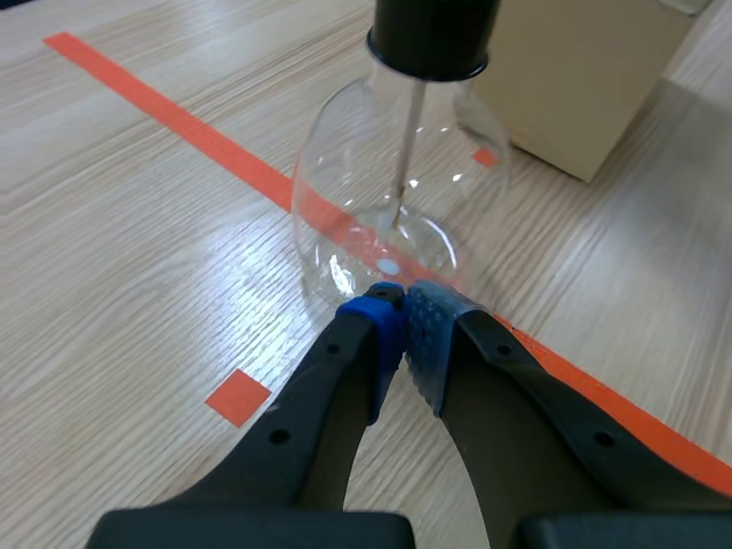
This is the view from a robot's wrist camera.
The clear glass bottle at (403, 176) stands four inches high.
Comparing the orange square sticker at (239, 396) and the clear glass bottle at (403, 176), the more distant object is the orange square sticker.
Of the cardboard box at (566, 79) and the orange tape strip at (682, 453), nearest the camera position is the orange tape strip.
